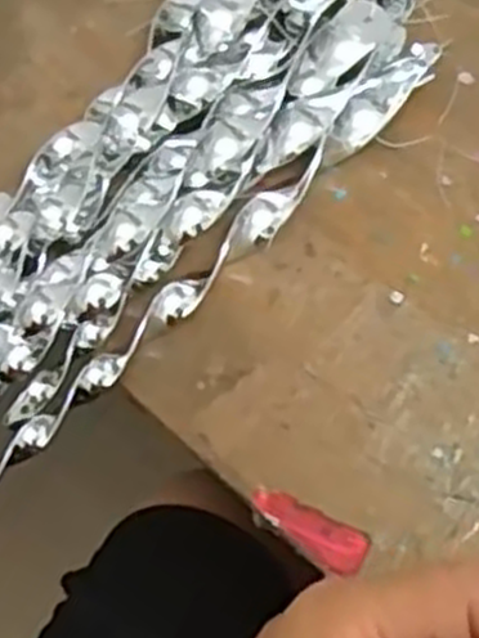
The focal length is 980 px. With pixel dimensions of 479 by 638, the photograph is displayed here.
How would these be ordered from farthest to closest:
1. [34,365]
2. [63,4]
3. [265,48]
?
1. [63,4]
2. [265,48]
3. [34,365]

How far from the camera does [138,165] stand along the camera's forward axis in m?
0.453

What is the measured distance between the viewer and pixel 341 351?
42.7cm

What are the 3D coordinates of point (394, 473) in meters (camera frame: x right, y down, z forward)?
(0.063, 0.062, 0.403)

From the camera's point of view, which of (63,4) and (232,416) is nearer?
(232,416)

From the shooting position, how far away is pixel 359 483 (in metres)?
0.403

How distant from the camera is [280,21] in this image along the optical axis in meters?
0.459

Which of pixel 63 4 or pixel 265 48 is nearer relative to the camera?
pixel 265 48

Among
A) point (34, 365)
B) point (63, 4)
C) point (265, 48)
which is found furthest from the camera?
point (63, 4)

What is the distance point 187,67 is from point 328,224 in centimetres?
9.8

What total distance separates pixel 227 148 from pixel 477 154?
12.6 centimetres

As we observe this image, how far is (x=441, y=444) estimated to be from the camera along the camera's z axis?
40.6 centimetres

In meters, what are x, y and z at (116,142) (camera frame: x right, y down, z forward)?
(-0.054, -0.078, 0.433)

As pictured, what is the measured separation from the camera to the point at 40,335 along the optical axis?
40.3 cm

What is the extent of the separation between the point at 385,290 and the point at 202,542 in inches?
7.21

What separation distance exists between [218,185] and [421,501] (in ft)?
0.514

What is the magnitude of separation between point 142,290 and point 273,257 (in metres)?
0.061

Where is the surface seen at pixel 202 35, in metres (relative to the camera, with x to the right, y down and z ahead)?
(-0.017, -0.132, 0.446)

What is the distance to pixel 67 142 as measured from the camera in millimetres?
445

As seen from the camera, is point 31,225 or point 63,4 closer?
point 31,225

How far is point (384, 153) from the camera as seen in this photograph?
0.469 m

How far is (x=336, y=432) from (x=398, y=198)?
11.8cm

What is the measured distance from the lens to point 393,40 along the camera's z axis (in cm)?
47.4
